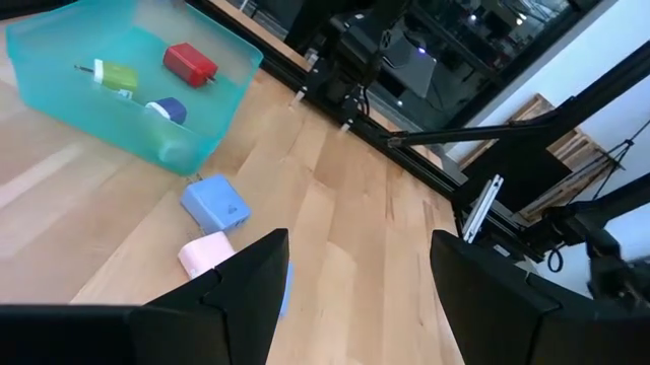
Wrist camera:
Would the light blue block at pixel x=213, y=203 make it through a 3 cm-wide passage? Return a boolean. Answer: false
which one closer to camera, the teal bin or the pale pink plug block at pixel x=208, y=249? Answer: the pale pink plug block
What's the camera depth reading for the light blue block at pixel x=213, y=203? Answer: 32.2 cm
